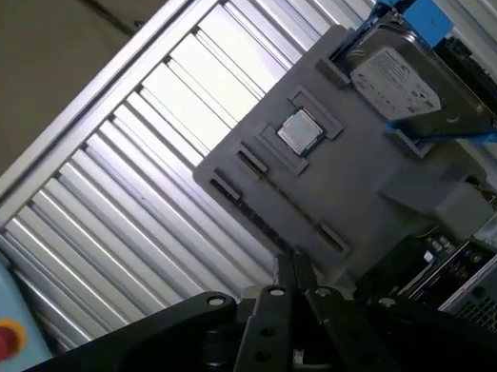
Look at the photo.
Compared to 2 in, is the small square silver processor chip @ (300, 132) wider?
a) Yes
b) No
b) No
